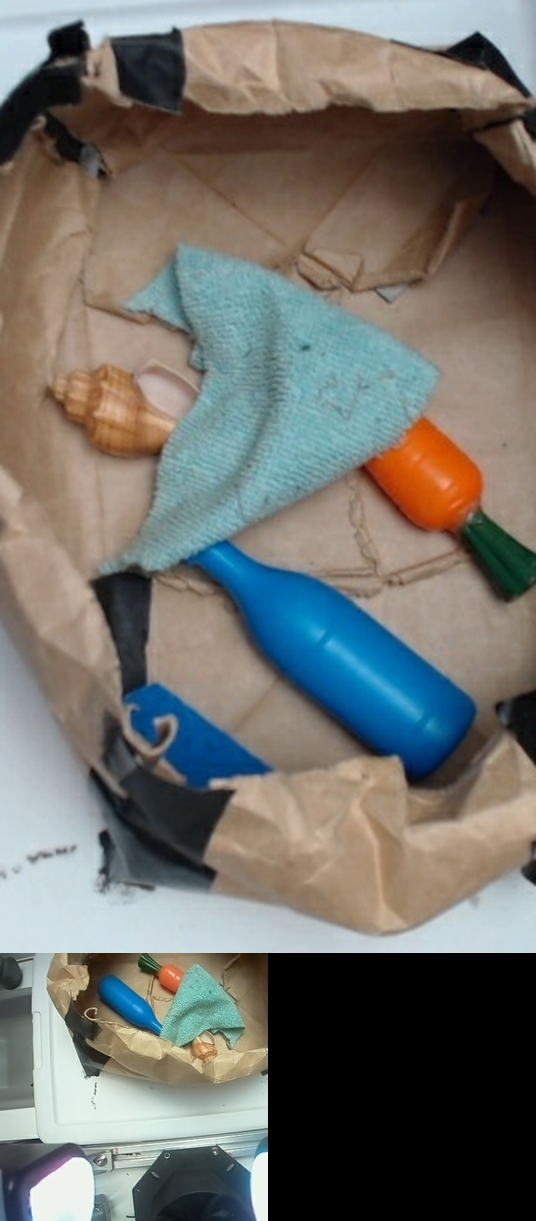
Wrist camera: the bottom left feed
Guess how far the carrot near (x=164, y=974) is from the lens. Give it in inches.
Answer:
11.6 in.
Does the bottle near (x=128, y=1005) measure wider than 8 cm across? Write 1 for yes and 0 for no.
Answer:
0
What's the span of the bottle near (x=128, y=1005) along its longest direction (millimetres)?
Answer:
104 mm.
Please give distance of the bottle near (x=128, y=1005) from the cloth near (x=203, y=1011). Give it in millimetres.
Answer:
96 mm.
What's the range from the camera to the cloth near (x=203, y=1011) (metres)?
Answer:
0.277 m.
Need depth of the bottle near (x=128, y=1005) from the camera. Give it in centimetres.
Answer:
28.0 cm.
